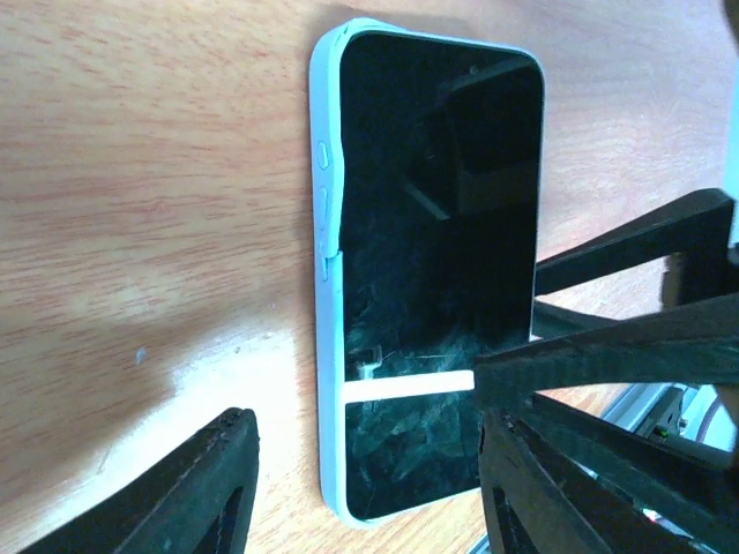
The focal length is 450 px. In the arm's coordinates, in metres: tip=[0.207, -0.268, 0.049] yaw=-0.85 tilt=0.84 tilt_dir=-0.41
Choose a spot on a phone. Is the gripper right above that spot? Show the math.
Phone: pixel (427, 120)
Going straight down, the gripper lands at: (263, 382)
Offset right in the picture ≈ 0.044 m
Offset up in the picture ≈ 0.073 m
Picture right, in the arm's axes = (cos(yaw), sin(yaw)) = (cos(-0.85), sin(-0.85)) = (0.660, -0.751)
Picture up, in the arm's axes = (-sin(yaw), cos(yaw)) = (0.751, 0.660)
Move = offset right × picture right + offset up × picture up = 0.044 × (0.660, -0.751) + 0.073 × (0.751, 0.660) = (0.084, 0.015) m
Target = tip + move = (0.207, -0.268) + (0.084, 0.015) = (0.291, -0.253) m
Distance to move = √(0.084² + 0.015²) = 0.085 m
Lined up (within 0.02 m)? 0.085 ≥ 0.02, so no
